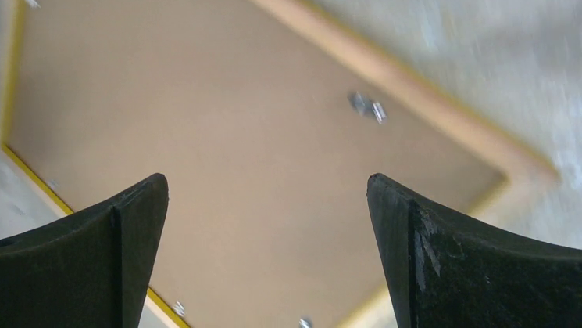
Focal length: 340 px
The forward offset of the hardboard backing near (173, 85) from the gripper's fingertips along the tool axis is 133 millimetres.
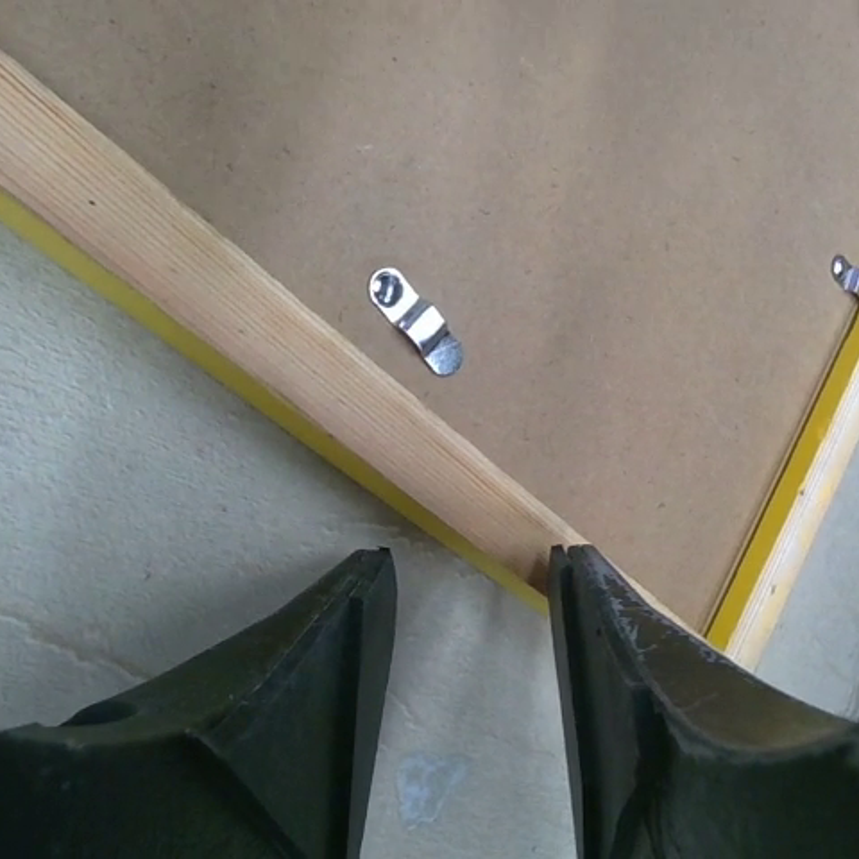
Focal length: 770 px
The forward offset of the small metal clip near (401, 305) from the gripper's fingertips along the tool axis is 32 millimetres.
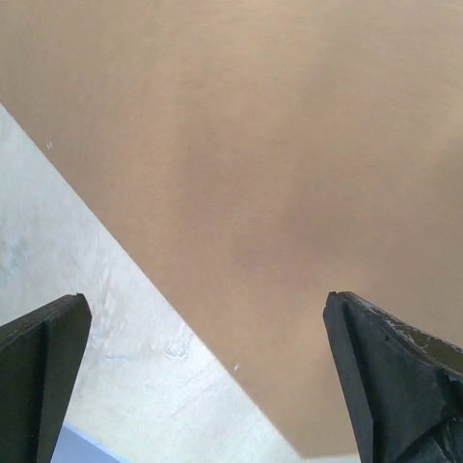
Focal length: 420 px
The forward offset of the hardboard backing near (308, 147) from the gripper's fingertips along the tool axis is 133 millimetres.
